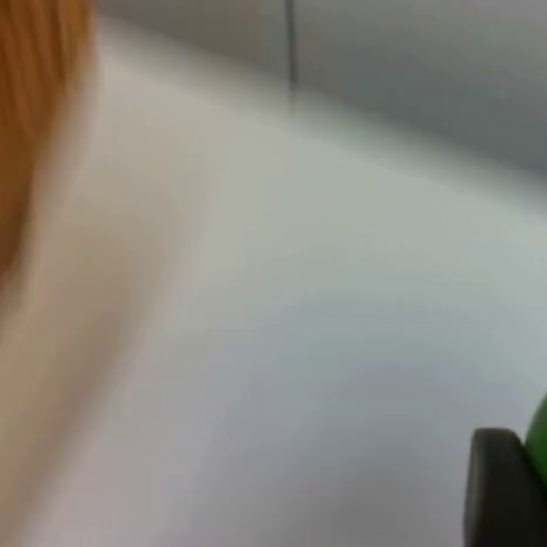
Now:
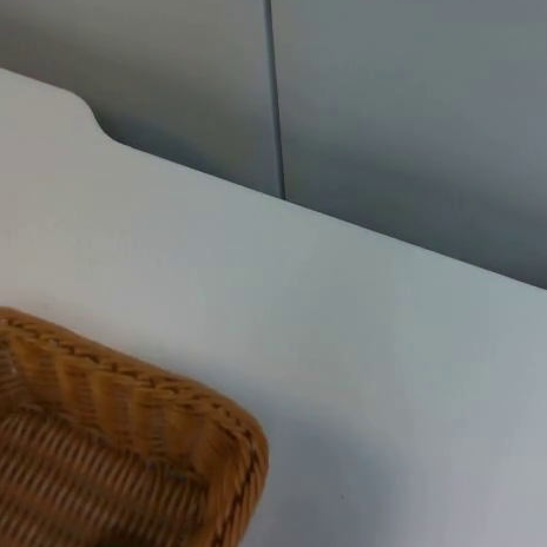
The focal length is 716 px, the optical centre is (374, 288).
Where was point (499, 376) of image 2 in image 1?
out of view
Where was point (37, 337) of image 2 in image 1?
out of view
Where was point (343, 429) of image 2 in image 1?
[358, 416]
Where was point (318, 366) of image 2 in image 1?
[327, 333]
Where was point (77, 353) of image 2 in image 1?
out of view
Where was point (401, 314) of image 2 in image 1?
[440, 275]
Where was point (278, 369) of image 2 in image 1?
[272, 335]
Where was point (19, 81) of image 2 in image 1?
out of view
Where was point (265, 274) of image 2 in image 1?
[262, 220]
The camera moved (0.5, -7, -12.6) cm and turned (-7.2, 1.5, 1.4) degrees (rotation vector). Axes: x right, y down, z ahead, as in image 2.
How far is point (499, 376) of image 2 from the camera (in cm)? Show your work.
Same point in image 1: out of view, so can't triangulate
Depth by eye ≈ 46.8 cm
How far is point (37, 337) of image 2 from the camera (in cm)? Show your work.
Same point in image 1: out of view, so can't triangulate
Depth by eye ≈ 39.4 cm
